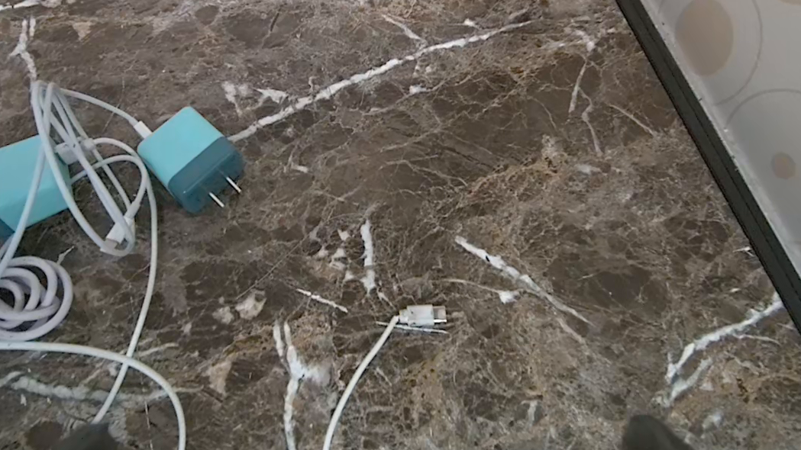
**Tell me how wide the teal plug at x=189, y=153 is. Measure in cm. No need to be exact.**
5 centimeters

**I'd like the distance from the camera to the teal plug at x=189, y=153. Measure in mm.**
293 millimeters

